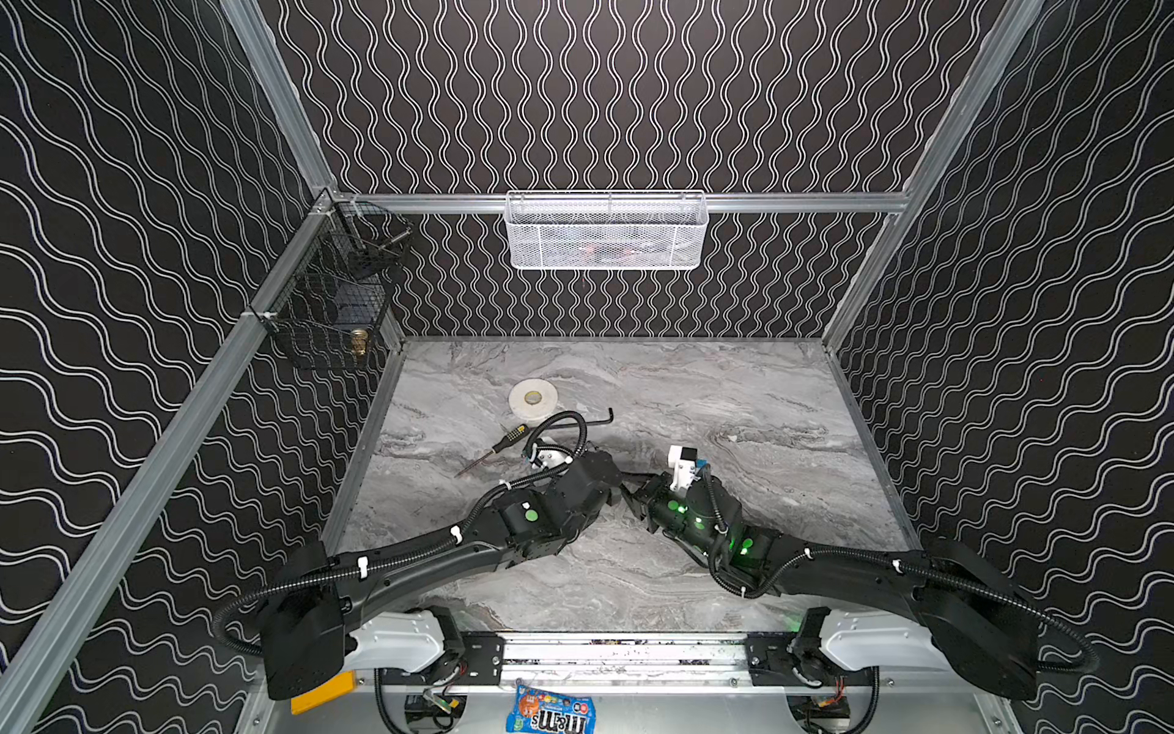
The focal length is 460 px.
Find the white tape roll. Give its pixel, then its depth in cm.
(530, 399), 109.2 cm
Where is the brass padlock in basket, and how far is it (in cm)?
(358, 334), 82.6 cm
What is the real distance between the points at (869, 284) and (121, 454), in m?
1.367
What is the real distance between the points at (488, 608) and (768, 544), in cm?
50.3
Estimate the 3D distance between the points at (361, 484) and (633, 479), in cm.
59.3
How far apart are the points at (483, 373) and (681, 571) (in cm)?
65.2
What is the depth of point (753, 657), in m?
0.754
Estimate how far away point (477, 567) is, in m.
0.504
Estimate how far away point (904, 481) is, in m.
0.983
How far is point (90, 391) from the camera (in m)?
1.128
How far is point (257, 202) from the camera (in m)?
0.754
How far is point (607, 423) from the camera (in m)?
1.059
